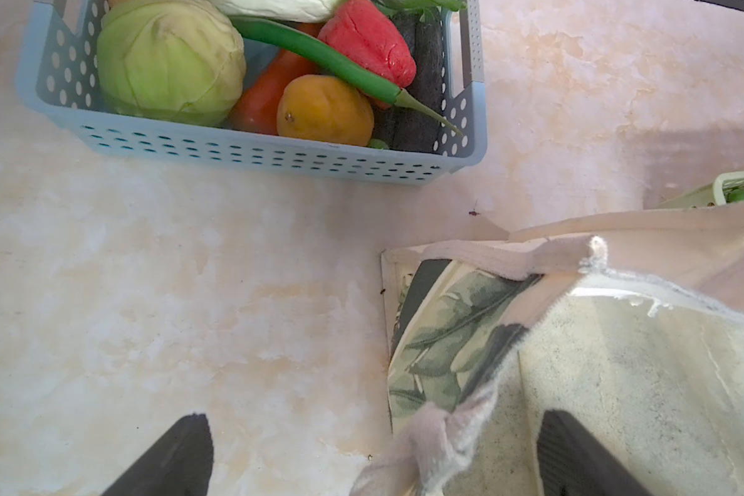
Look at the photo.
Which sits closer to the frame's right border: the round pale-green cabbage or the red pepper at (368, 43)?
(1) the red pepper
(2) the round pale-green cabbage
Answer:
1
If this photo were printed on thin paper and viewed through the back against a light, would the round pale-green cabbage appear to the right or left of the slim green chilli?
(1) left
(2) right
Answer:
2
